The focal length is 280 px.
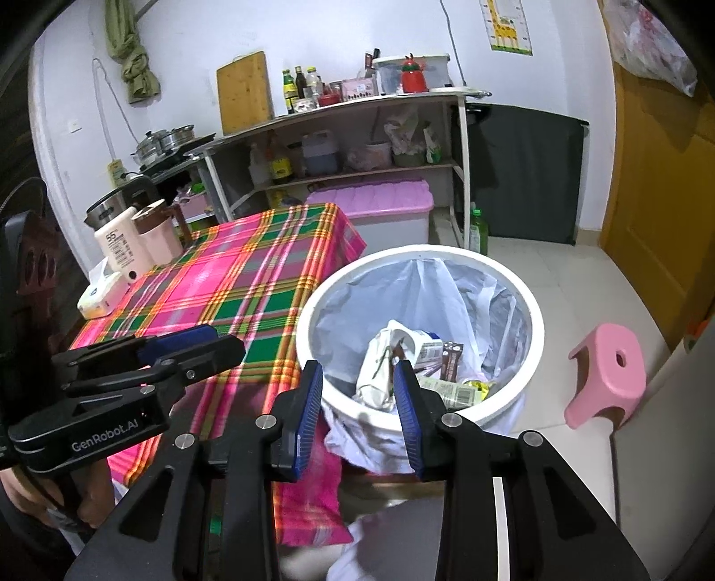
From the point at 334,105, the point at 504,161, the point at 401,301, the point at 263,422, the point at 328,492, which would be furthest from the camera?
the point at 504,161

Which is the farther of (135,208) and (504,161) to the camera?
(504,161)

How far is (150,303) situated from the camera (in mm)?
397

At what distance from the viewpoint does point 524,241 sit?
1200 millimetres

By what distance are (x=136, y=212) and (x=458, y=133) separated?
122.5cm

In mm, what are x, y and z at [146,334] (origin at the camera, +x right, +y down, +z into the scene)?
(-317, 50, 328)

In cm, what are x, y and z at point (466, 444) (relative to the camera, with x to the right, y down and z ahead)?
(3.2, 4.1, 6.6)

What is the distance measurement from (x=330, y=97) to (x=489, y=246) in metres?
0.989

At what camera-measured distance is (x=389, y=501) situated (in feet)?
1.748

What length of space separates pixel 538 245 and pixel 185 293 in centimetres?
145.3

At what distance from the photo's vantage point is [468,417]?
168 millimetres

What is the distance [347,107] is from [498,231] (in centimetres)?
92.3

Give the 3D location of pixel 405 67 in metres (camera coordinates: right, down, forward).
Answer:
(0.165, -0.770, 0.654)

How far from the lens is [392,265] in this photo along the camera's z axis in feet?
1.150

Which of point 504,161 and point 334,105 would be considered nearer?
point 334,105

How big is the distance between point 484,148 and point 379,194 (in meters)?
0.548

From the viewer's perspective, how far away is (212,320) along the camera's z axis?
0.322 metres

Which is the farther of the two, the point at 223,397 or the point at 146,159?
the point at 146,159

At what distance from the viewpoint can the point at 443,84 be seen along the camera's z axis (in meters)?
0.744

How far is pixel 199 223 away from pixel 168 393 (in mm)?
1295

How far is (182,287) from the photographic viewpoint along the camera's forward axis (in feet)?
1.348

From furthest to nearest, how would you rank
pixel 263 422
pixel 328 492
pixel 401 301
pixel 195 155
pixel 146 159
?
pixel 146 159 > pixel 195 155 > pixel 401 301 > pixel 328 492 > pixel 263 422

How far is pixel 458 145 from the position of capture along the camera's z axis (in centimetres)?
102.0
